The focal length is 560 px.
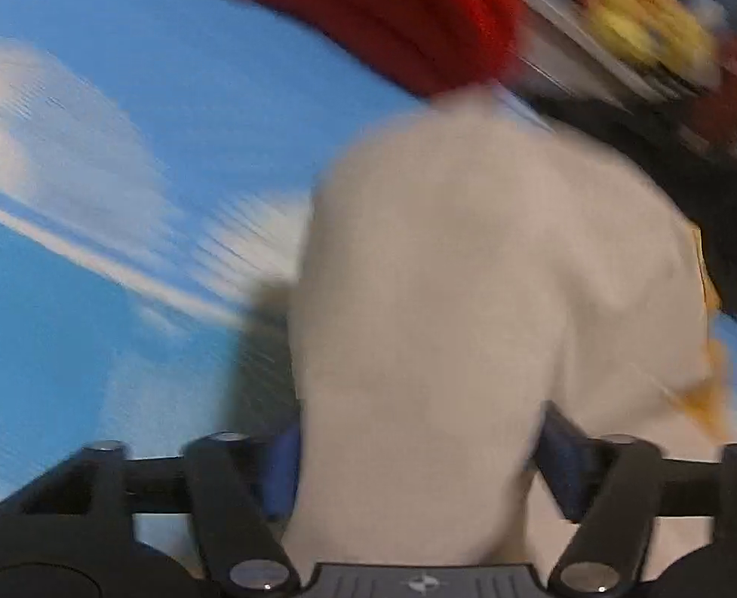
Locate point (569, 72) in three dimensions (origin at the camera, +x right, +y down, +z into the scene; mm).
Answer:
(463, -531, 1179)

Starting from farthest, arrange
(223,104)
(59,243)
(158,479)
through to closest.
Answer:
(223,104), (59,243), (158,479)

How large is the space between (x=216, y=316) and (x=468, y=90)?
512 millimetres

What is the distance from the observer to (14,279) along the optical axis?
262mm

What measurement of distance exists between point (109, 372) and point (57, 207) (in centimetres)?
11.5

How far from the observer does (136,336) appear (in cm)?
28.9

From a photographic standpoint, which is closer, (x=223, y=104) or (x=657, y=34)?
(x=223, y=104)

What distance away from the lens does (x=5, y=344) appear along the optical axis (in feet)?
0.789

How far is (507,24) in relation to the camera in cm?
62.9

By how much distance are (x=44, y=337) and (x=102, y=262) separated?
0.212 ft

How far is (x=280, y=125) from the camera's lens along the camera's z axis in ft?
1.602

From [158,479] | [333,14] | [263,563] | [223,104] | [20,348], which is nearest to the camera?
[263,563]

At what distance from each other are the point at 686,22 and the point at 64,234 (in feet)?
4.857

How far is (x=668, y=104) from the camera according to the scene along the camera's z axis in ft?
3.300

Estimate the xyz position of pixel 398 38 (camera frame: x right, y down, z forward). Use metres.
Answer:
(0.031, -0.318, 0.633)

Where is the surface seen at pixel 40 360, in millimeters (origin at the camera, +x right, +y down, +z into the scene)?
(-166, 32, 248)

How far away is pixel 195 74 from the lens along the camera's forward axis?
1.521 feet

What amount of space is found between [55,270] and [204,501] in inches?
10.06

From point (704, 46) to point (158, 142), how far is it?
140.1 cm

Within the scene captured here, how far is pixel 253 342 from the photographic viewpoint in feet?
1.089

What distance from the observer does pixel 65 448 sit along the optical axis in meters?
0.230

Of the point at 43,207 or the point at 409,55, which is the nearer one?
the point at 43,207

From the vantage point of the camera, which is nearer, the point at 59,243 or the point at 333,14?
the point at 59,243
